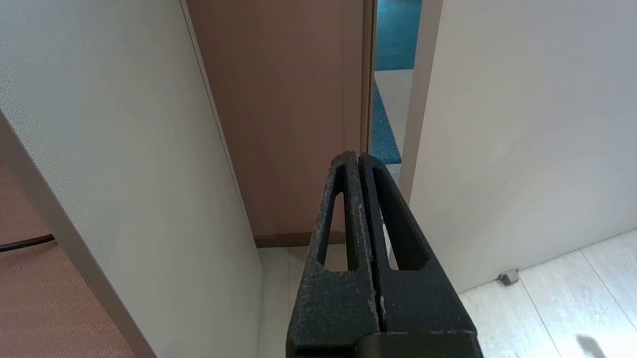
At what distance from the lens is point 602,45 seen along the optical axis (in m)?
0.456

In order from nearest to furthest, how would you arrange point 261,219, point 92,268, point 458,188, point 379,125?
point 92,268
point 458,188
point 261,219
point 379,125

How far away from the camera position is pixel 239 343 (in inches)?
26.76

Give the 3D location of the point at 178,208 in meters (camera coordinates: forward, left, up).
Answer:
(0.453, 0.178, -0.037)

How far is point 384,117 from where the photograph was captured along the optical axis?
1382 millimetres

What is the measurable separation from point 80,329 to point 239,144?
48.8 centimetres

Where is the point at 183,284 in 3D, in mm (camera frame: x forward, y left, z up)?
(447, 169, -132)

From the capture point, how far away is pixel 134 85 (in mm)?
366

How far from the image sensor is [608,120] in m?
0.567

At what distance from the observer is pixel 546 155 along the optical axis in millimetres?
584

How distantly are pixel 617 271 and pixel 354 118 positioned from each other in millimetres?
773

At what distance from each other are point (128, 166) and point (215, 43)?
1.325ft

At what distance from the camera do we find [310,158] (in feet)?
2.876

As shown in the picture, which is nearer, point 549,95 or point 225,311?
point 549,95

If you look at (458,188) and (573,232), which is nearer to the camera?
(458,188)

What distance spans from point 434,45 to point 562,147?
1.056ft

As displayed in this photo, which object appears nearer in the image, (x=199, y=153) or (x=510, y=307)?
(x=199, y=153)

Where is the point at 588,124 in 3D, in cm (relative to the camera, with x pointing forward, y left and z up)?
(55.9, -43.7, 8.8)

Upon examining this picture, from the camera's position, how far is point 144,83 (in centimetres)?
39.1

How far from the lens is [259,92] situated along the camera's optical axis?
2.469ft

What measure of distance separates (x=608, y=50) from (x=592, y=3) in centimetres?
9.4

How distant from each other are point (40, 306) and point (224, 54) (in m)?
0.493

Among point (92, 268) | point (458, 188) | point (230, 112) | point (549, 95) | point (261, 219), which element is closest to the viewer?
point (92, 268)
